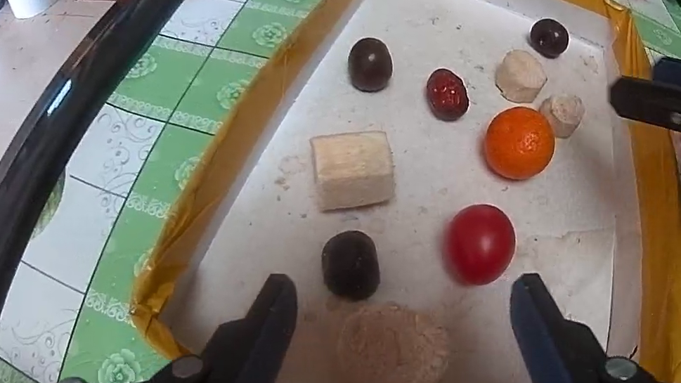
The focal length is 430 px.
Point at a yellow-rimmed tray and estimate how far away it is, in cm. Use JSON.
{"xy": [662, 178], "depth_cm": 18.5}
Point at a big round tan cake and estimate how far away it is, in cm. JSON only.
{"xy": [393, 350], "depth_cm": 12.9}
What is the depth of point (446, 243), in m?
0.174
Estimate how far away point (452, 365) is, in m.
0.156
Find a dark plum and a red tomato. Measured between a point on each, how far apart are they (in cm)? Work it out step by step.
Dark plum: pixel (351, 262), depth ≈ 15.4 cm
Red tomato: pixel (479, 244), depth ≈ 16.3 cm
Difference across the image ≈ 4.9 cm
Depth difference = 16.3 - 15.4 = 0.9 cm
Distance = √(difference across the image² + depth difference²) = √(4.9² + 0.9²) = 5.0 cm
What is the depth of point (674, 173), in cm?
17.6
